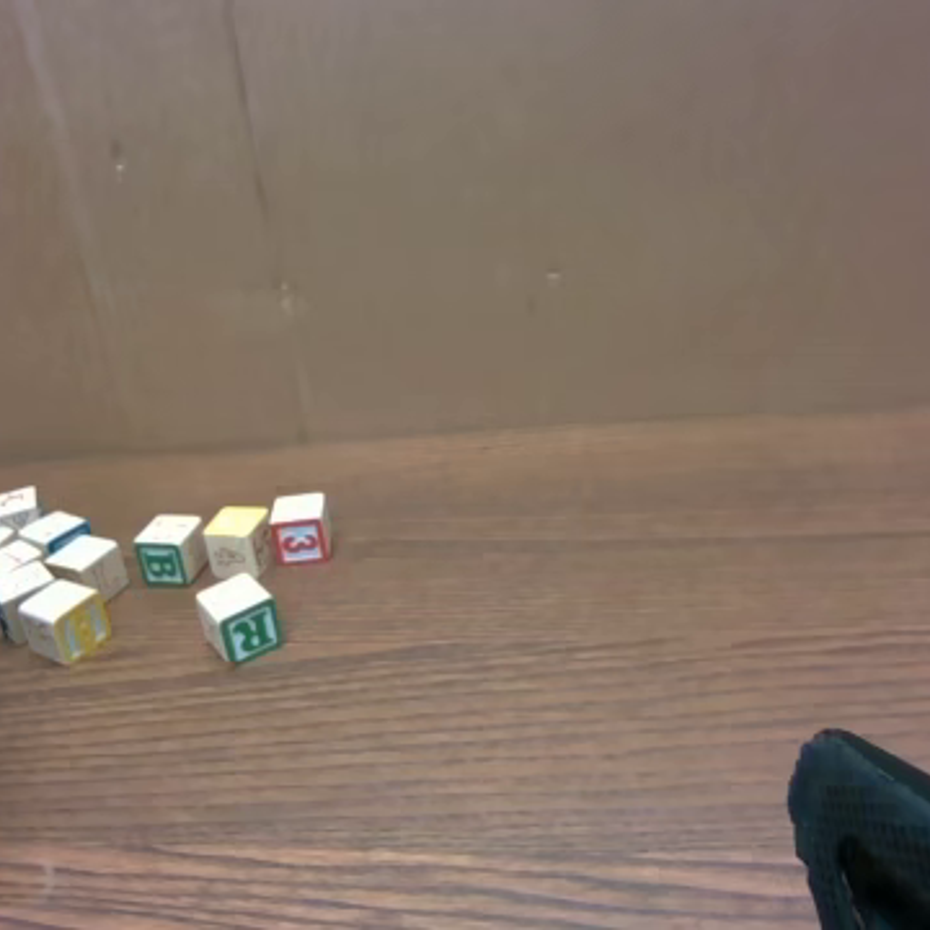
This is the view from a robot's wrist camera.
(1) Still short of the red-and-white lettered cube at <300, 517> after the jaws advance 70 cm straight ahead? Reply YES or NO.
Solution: NO
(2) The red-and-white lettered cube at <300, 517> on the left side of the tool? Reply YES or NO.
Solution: YES
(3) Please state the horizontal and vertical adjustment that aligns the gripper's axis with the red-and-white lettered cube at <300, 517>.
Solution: 5.5 cm left; 15.9 cm down
